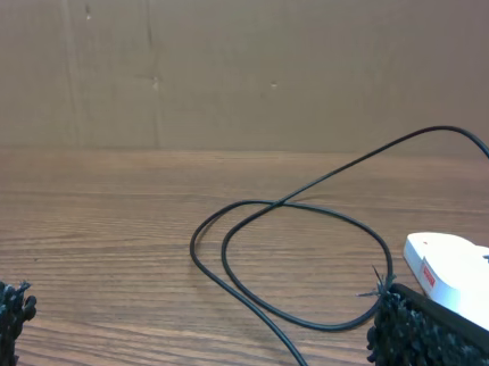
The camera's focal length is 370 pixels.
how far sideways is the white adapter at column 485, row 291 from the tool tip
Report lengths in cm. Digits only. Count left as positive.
-20.5
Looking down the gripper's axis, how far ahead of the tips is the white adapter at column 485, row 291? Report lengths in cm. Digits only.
13.4
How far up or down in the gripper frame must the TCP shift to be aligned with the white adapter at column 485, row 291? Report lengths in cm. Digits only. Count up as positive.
-12.2
